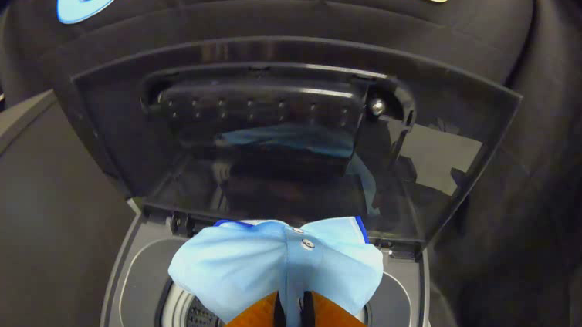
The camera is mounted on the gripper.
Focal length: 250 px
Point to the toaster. I can't spot any toaster.
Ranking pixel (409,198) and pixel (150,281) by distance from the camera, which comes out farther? Pixel (150,281).
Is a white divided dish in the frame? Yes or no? No.
